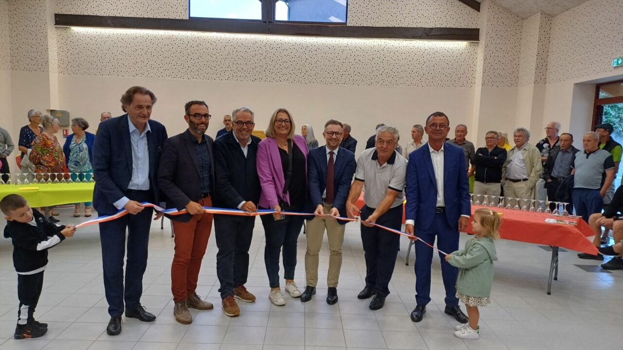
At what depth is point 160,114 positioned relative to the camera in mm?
9961

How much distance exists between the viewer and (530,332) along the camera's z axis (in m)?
3.21

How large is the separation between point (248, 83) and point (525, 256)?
7503mm

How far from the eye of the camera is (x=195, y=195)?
305cm

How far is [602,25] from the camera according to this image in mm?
7312

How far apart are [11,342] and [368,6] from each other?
969cm

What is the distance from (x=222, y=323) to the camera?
10.3 ft

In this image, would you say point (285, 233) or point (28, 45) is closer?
point (285, 233)

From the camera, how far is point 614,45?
6977 millimetres

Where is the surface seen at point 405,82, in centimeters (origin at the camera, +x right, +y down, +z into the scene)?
(251, -247, 1001)

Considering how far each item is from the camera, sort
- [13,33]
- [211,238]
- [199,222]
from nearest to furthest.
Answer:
[199,222] < [211,238] < [13,33]

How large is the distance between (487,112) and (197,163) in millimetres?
8798

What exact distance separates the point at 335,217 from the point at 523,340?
72.5 inches

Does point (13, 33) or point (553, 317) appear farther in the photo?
point (13, 33)

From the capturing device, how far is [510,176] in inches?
242

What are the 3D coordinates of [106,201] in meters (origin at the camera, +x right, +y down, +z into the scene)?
(-1.59, 0.21, 2.91)

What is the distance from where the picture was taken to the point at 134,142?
9.64ft

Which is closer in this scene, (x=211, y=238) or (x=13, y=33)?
(x=211, y=238)

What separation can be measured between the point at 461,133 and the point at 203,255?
502 cm

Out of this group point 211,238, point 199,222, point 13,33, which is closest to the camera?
point 199,222

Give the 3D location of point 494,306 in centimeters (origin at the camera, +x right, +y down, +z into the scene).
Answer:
(182, 132, 372)

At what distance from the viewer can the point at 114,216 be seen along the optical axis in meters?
2.84

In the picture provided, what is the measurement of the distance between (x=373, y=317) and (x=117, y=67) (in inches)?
371
